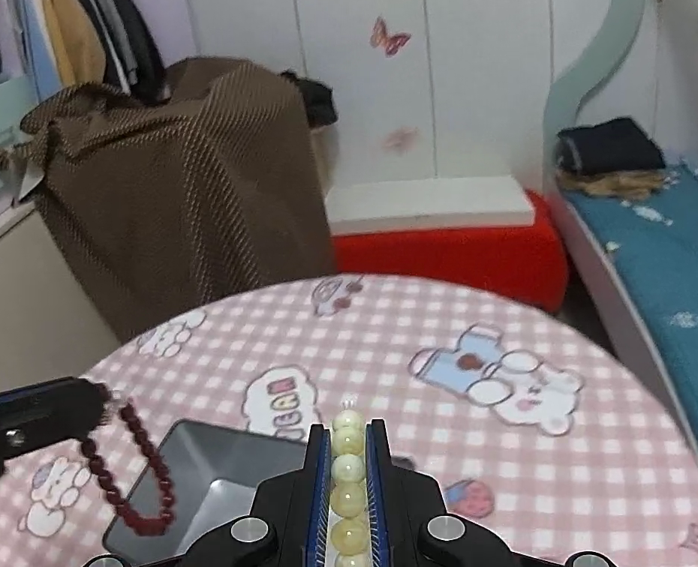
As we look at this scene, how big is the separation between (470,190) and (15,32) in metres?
1.410

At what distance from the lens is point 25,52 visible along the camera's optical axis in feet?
2.801

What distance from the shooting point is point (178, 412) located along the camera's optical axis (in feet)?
1.170

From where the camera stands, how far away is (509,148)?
58.27 inches

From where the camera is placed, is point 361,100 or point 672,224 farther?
point 361,100

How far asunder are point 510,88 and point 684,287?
86.2 centimetres

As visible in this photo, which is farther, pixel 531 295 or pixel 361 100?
pixel 361 100

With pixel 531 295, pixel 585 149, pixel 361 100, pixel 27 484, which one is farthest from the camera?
pixel 361 100

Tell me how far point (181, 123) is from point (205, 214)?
7.12 inches

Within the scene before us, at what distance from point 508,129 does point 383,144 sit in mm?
427

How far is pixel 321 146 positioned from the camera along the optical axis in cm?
155.1

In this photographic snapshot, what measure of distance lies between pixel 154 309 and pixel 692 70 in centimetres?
184.0

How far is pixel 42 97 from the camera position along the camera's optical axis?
91.7cm

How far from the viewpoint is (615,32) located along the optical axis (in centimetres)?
115.8

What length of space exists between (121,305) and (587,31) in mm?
1597

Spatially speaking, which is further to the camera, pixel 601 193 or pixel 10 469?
pixel 601 193

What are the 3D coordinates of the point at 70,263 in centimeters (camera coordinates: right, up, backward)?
(-66.3, 6.2, -97.0)

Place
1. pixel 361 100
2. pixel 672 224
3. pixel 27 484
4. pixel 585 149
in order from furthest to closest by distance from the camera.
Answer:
pixel 361 100 > pixel 585 149 > pixel 672 224 > pixel 27 484

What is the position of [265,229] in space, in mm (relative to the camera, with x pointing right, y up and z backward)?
(-173, 115, -955)

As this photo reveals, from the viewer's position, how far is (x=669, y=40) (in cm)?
113.2

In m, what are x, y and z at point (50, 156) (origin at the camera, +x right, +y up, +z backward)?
(-0.658, 0.300, -0.853)

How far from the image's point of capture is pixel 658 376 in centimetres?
70.5

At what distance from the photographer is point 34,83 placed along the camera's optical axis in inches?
35.24
